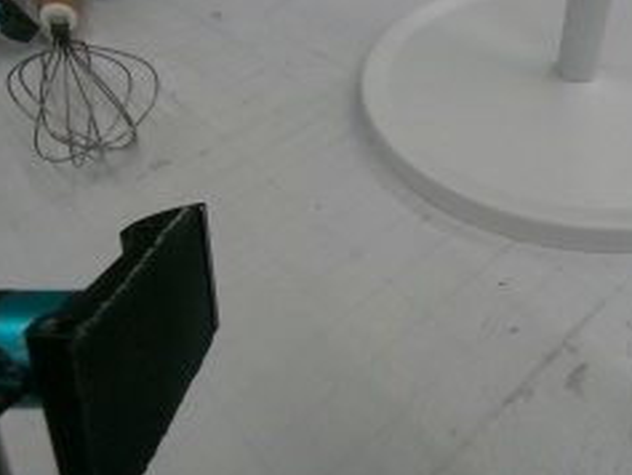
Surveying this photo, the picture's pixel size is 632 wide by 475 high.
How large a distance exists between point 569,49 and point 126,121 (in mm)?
220

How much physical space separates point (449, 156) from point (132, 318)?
183mm

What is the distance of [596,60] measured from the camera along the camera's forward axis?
0.251m

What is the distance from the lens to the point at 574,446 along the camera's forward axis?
0.531 feet

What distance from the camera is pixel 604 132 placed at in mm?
233

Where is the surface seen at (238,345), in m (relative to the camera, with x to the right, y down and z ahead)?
(-0.026, 0.037, 0.204)

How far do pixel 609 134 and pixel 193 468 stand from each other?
20.2 centimetres

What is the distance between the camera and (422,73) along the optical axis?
0.280 meters

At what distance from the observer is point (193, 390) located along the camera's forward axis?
0.195 meters

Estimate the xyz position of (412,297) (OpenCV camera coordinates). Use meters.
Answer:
(0.035, 0.021, 0.205)

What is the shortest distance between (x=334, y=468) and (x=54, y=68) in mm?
292

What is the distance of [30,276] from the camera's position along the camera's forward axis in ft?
0.792

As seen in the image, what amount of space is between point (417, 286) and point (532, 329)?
0.139ft

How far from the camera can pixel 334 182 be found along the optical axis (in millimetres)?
252

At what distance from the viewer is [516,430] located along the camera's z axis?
0.551 ft

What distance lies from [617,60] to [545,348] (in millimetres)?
166

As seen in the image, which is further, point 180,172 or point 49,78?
point 49,78

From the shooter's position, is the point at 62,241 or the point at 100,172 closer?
the point at 62,241

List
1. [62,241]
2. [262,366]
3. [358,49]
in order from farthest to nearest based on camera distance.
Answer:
[358,49]
[62,241]
[262,366]

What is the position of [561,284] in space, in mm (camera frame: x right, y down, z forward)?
(87, 17, 199)

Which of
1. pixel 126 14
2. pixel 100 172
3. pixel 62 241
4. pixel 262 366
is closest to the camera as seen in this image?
pixel 262 366

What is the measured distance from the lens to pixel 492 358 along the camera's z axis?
0.606 ft
